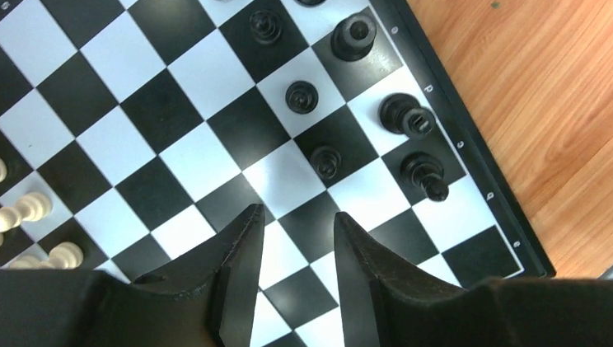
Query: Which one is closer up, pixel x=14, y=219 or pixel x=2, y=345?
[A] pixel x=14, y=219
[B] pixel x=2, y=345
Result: [B]
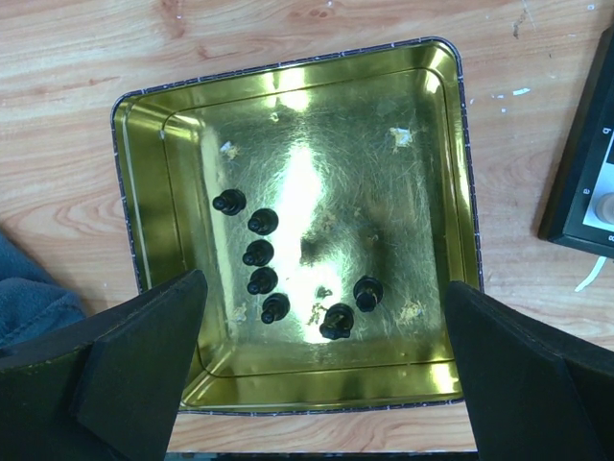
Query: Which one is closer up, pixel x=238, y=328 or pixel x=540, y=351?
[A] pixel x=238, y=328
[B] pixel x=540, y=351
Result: [B]
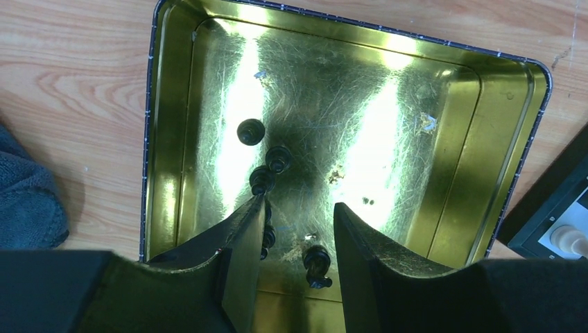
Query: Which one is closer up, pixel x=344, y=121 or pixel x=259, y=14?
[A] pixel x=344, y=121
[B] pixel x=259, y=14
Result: [B]
